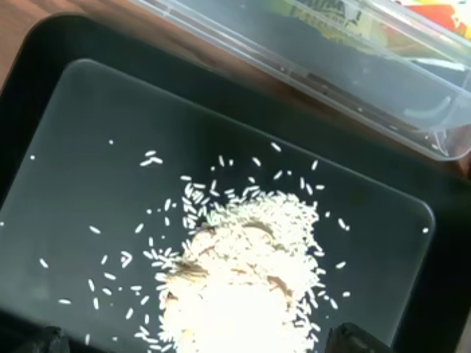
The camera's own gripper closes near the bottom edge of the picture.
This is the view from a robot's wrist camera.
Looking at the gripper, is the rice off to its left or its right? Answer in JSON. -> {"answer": "right"}
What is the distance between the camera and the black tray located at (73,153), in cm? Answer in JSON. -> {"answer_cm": 25.9}
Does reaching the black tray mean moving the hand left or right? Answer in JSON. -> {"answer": "left"}
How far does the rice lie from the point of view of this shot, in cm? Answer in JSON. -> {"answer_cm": 25.6}
